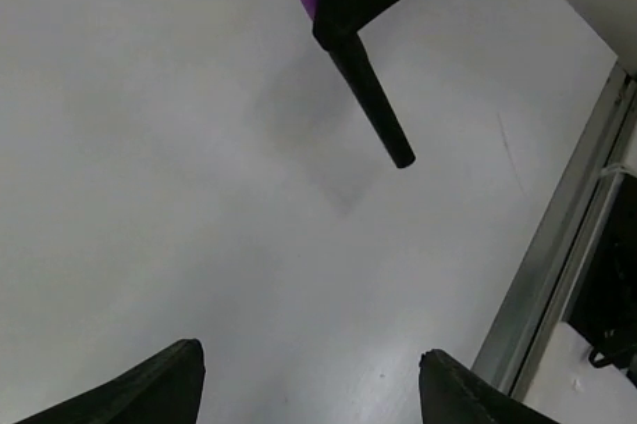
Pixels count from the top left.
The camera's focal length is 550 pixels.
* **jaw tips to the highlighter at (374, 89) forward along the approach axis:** 6.8 in.
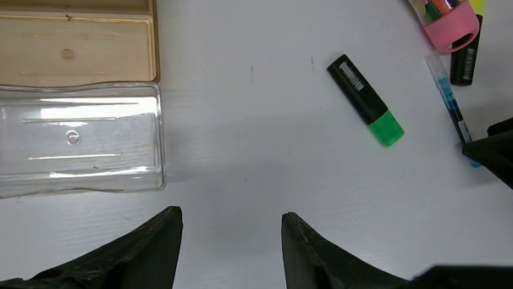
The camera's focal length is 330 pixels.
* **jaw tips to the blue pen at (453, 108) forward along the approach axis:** 8.4 in.
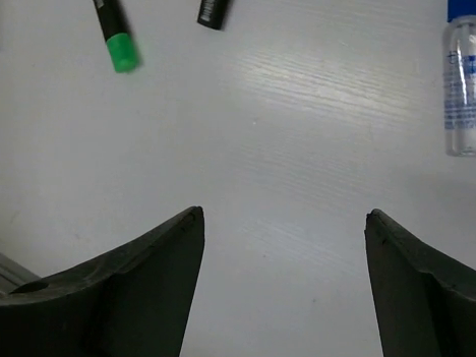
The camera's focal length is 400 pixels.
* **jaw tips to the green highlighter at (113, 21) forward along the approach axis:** 11.0 in.
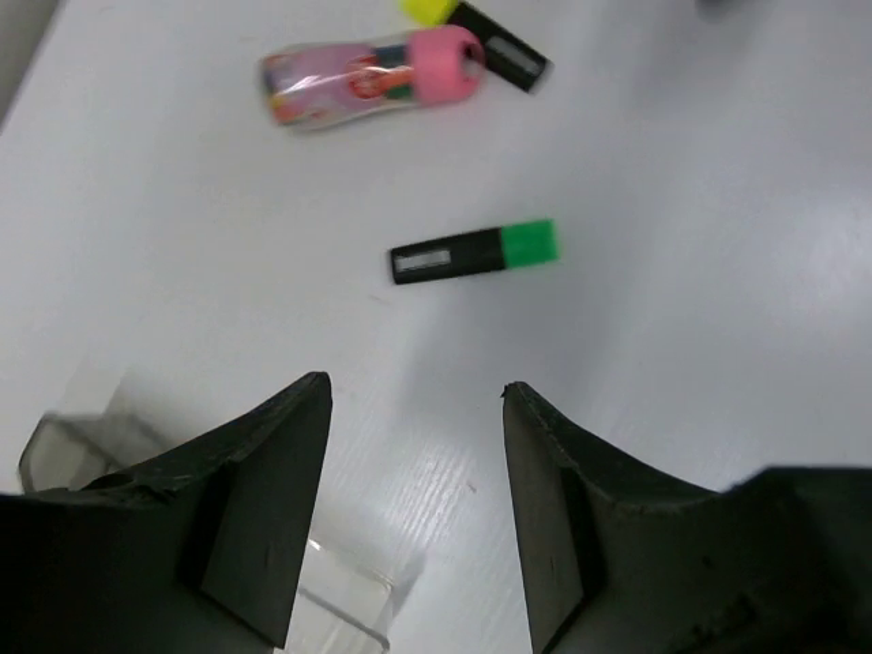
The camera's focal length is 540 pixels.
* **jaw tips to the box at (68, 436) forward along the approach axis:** 2.9 in.
